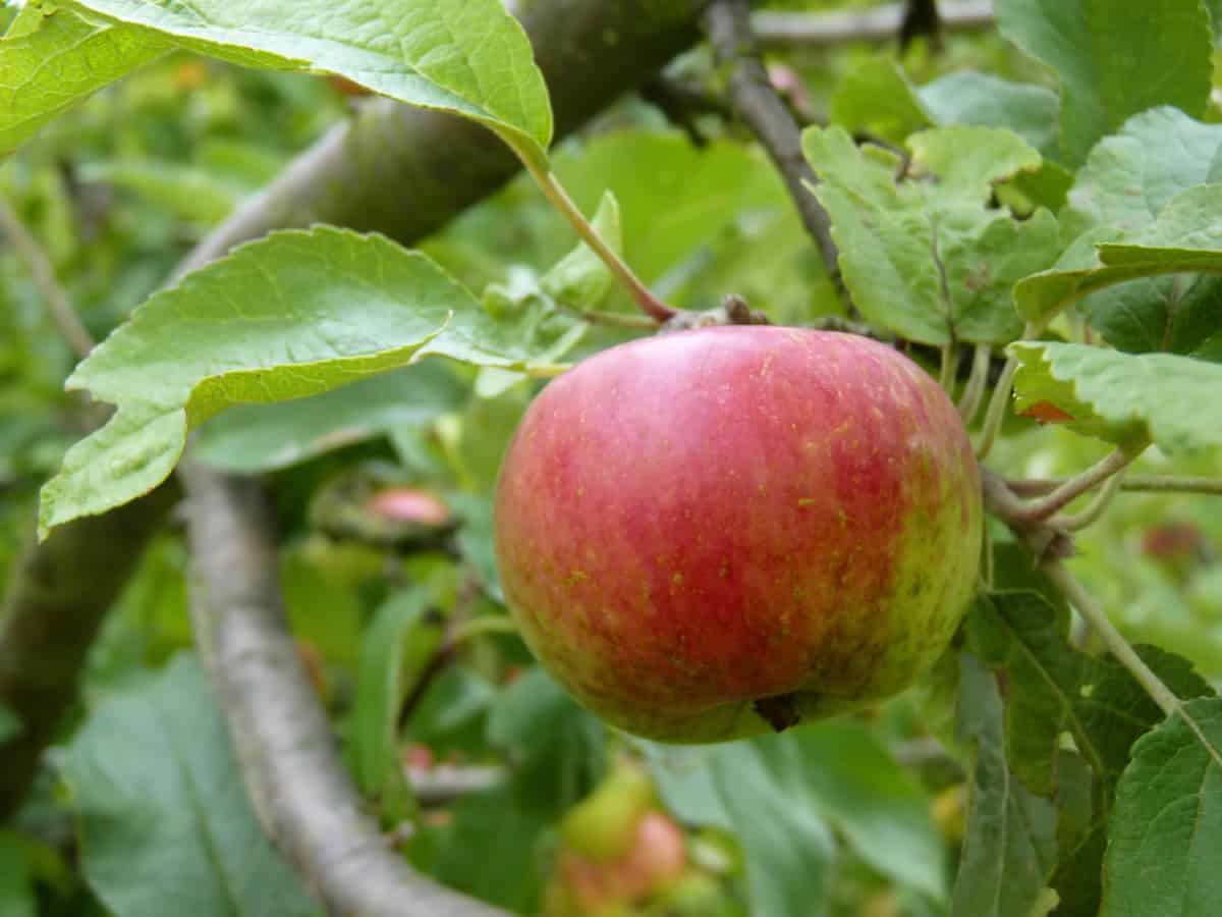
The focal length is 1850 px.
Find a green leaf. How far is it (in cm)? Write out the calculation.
Location: (259, 348)
Endpoints: (43, 488), (446, 275)
Size in pixels = √((446 - 43)² + (488 - 275)²) = 456 px
Real size ≈ 6.9 cm
Distance from the camera = focal length × real size / size in pixels = 1850 × 6.9 / 456 = 28.0 cm
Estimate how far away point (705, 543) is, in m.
0.256
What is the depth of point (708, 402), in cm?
26.1
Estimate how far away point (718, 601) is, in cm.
25.7
